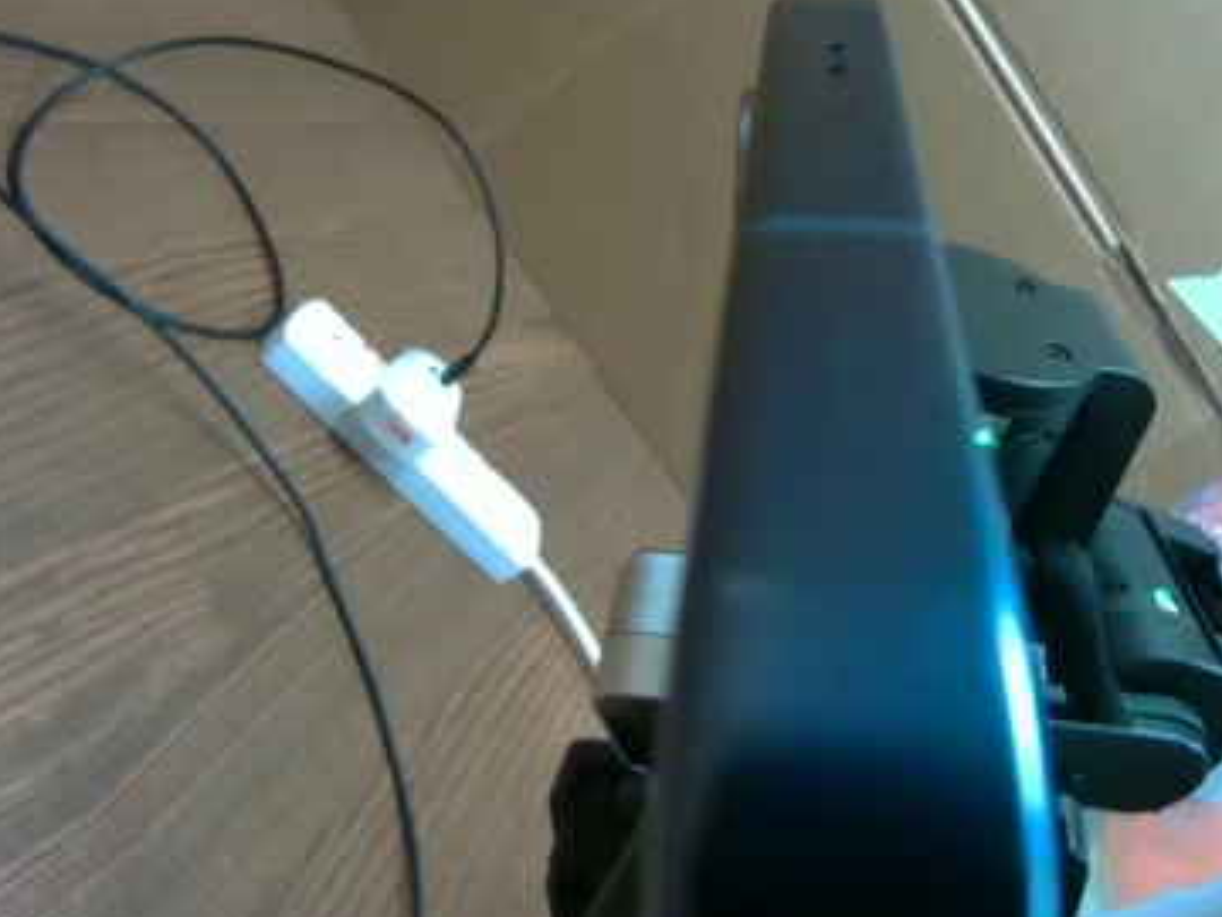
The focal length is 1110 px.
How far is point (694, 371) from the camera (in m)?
1.00
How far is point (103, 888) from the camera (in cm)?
39.0
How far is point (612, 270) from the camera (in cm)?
98.9
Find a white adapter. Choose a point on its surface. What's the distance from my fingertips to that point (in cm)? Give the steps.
Where the fingertips would meet: pixel (732, 827), depth ≈ 9.5 cm
White adapter: pixel (388, 402), depth ≈ 62.3 cm
Ahead = object depth - fingertip depth = 62.3 - 9.5 = 52.8 cm
Right of the fingertips ≈ -19.9 cm
Down from the fingertips ≈ -5.3 cm
Straight-line distance = sqrt(ahead^2 + right^2 + down^2) = sqrt(52.8^2 + (-19.9)^2 + (-5.3)^2) = 56.7 cm
